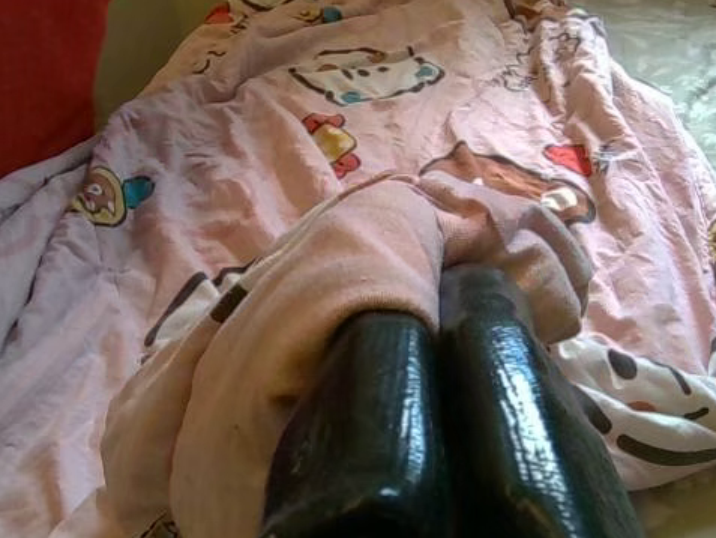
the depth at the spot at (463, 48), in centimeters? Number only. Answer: 88.9
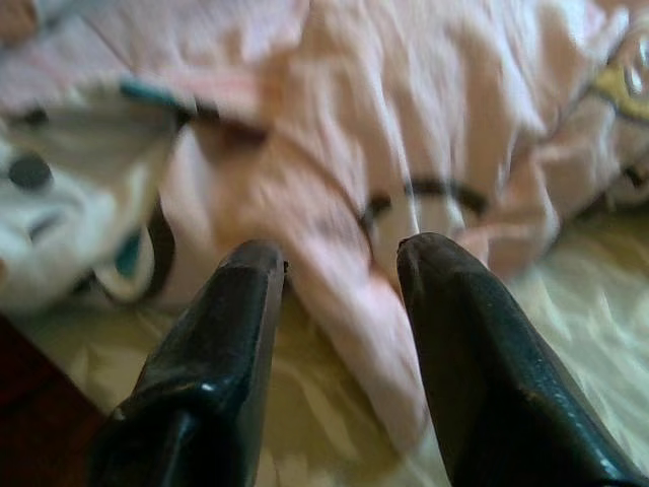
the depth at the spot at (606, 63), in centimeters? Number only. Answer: 20.3
